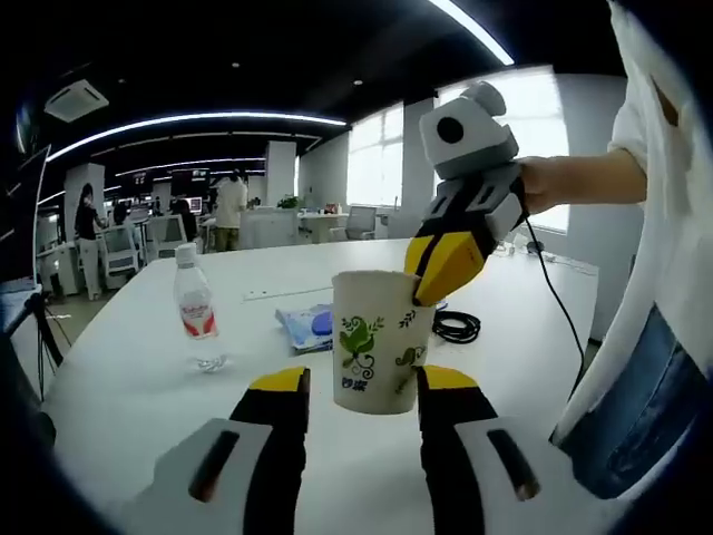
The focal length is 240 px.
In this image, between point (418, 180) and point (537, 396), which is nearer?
point (537, 396)

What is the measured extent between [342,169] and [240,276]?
4.81 metres

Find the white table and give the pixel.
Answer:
[134,368]

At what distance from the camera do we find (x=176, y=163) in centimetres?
395.7

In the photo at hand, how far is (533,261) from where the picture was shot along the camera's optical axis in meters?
1.04

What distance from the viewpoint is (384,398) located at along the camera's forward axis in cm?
11.8

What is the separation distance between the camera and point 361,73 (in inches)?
102.05

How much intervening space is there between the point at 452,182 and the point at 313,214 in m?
3.73

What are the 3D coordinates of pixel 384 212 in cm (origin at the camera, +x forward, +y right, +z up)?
(377.2, 34.0, 86.5)

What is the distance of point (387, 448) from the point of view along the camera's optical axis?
181mm

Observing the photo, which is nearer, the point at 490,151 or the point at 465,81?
the point at 490,151

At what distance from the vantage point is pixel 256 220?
1630 mm

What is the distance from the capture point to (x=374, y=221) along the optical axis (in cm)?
329.6

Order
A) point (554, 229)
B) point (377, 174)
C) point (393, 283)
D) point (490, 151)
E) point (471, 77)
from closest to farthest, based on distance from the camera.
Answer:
point (393, 283)
point (490, 151)
point (554, 229)
point (471, 77)
point (377, 174)

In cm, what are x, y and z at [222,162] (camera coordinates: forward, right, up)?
(484.4, -366.2, 266.0)

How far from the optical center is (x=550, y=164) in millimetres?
171

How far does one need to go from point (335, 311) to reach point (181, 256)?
0.727 feet

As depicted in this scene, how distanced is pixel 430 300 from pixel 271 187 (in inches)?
238.70
